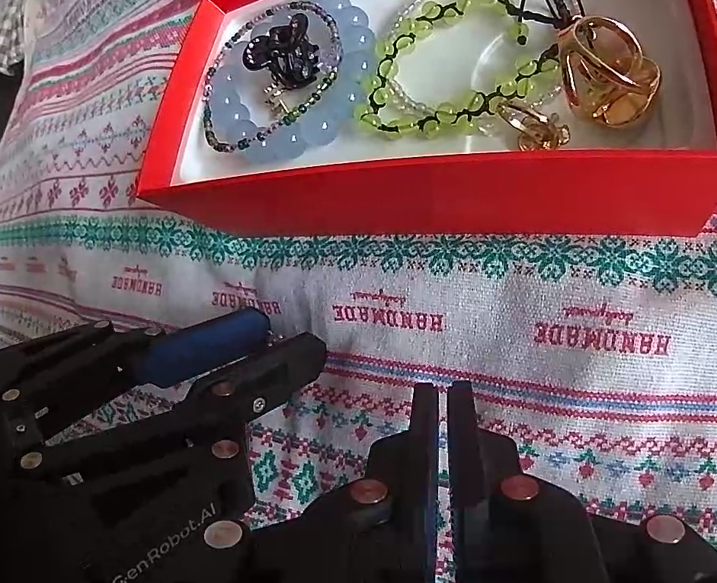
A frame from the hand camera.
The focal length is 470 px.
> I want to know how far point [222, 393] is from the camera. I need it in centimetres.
around 13.3 cm
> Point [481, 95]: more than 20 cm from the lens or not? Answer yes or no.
no
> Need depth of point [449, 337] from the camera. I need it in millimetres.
around 150 mm
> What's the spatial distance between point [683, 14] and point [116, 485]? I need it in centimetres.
around 19.0 cm
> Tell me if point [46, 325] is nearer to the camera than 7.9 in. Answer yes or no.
no
